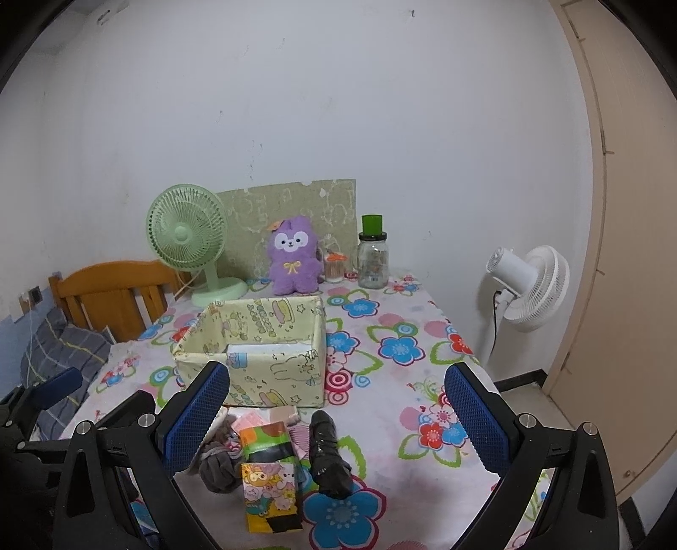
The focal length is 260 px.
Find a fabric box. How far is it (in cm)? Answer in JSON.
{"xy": [285, 373], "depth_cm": 29.3}
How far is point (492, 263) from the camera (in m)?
0.685
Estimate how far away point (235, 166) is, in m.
0.664
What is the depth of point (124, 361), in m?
0.402
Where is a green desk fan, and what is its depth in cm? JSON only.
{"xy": [186, 218], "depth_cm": 50.6}
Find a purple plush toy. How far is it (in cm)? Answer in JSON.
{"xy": [292, 245], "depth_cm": 67.0}
